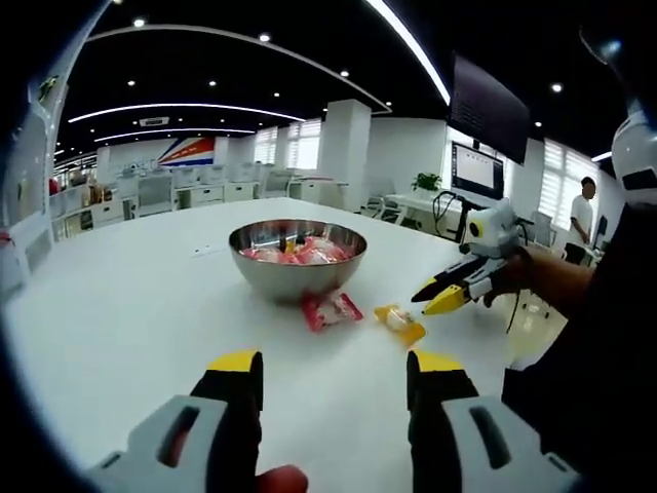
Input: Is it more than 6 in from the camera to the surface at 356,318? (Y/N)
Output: Y
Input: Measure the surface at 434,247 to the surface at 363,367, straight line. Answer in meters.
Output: They're about 0.539 m apart.
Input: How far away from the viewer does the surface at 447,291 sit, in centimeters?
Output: About 25.1 cm from the camera.
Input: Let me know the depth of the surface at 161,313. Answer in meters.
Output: Around 0.223 m.
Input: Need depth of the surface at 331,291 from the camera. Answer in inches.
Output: That's 10.9 in.
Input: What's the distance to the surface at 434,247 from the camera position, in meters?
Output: It's roughly 0.643 m from the lens.
